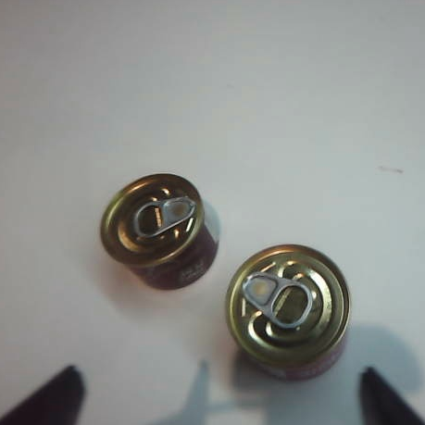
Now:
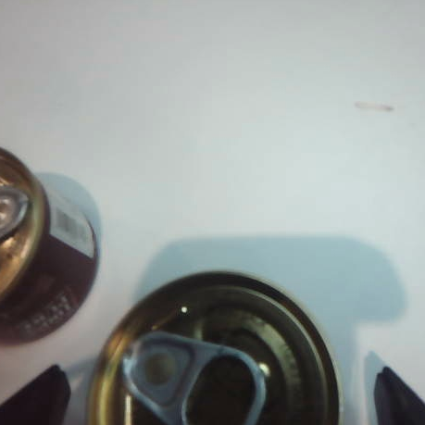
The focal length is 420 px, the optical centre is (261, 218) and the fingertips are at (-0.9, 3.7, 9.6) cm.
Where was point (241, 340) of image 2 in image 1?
[302, 279]
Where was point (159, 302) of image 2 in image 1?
[261, 258]
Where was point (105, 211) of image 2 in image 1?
[224, 219]
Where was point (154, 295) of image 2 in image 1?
[259, 254]
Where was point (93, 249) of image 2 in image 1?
[217, 240]
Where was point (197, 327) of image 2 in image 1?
[280, 271]
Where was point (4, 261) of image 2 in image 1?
[183, 233]
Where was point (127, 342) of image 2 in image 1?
[244, 275]
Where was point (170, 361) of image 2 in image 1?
[266, 286]
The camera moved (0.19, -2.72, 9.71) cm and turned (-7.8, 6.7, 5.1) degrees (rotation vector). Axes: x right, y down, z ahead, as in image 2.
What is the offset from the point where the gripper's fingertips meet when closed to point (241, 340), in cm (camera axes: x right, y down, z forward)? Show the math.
Same point in image 1: (302, 279)
Lens distortion: small
With the camera's turn undone = (302, 279) rotated by (7.8, -6.7, -5.1) degrees = (255, 220)
Shift in y = 220 - 340 = -120 px
Pixels from centre = 220 - 218 = 2 px
Depth = (focal length * move down - pixels from centre * move ahead) / shift = (420 * (-2.72) - 2 * 9.71) / (-120) = (-1142.4 - 19.42) / (-120) = -1161.82 / (-120) = 9.7 cm
Right of the camera = (x - centre x) * depth / focal length = (241 - 261) * 9.7 / 420 = -0.5 cm
Down from the camera = (y - centre y) * depth / focal length = (340 - 218) * 9.7 / 420 = 2.8 cm
Offset = (right, down, depth) - fingertips = (-0.5, 2.8, 9.7) - (-0.9, 3.7, 9.6) = (0.4, -0.9, 0.1) cm
If I closed now, would that point be between the fingertips? maybe
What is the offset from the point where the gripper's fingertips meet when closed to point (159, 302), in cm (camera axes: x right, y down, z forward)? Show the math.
Same point in image 1: (261, 258)
Lens distortion: small
With the camera's turn undone = (261, 258) rotated by (7.8, -6.7, -5.1) degrees = (213, 203)
Shift in y = 203 - 302 = -99 px
Pixels from centre = 203 - 218 = -15 px
Depth = (focal length * move down - pixels from centre * move ahead) / shift = (420 * (-2.72) - (-15) * 9.71) / (-99) = (-1142.4 - (-145.65)) / (-99) = -996.75 / (-99) = 10.1 cm
Right of the camera = (x - centre x) * depth / focal length = (159 - 261) * 10.1 / 420 = -2.5 cm
Down from the camera = (y - centre y) * depth / focal length = (302 - 218) * 10.1 / 420 = 2.0 cm
Offset = (right, down, depth) - fingertips = (-2.5, 2.0, 10.1) - (-0.9, 3.7, 9.6) = (-1.6, -1.7, 0.5) cm
If I closed now, would that point be between the fingertips? maybe
